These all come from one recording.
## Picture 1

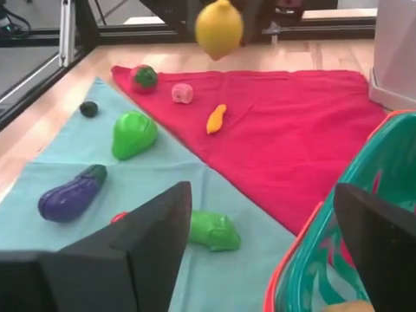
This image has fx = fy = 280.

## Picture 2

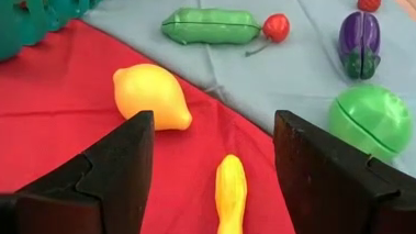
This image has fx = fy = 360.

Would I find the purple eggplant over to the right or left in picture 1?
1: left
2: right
1
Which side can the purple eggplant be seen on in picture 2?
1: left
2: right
2
